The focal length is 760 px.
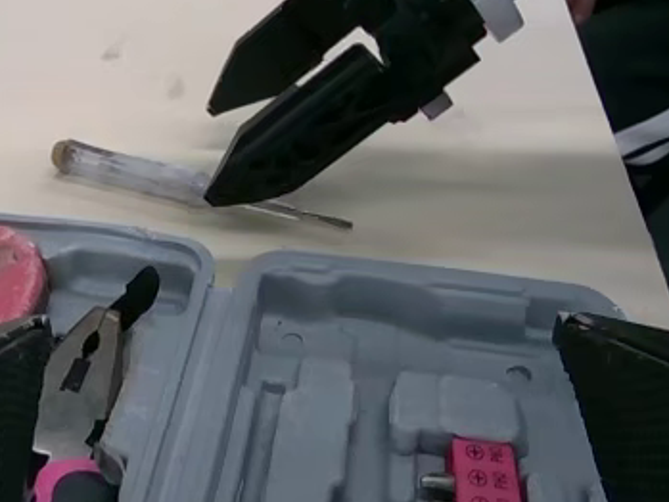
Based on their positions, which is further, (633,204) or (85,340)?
(633,204)

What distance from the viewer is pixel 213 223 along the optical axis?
0.943 ft

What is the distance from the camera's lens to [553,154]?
0.330m

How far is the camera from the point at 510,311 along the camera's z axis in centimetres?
24.7

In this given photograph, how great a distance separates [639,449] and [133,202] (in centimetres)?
24.2

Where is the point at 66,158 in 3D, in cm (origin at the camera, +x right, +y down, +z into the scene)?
(-11.2, -3.9, 30.9)

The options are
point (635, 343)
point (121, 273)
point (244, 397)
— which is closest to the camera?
point (635, 343)

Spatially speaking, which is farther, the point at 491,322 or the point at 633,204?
the point at 633,204

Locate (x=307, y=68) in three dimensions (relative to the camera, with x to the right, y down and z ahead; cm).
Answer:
(-1.2, -7.3, 30.8)

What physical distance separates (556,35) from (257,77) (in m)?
0.175

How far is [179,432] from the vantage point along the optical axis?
0.674ft

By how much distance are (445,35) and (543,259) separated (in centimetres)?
8.8

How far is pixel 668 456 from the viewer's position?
8.0 cm

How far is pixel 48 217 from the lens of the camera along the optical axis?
0.264 meters

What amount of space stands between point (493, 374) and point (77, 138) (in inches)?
8.13

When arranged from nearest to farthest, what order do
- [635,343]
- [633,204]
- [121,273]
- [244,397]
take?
[635,343], [244,397], [121,273], [633,204]

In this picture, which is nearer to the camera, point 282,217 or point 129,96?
point 282,217

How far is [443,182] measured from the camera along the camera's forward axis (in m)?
0.309

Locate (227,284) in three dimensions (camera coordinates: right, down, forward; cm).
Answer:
(-3.8, 1.2, 26.4)

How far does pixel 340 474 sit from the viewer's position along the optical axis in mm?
199

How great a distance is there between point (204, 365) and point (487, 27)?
136mm

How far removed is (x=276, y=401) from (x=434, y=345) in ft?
0.180

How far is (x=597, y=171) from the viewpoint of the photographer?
32.3 centimetres
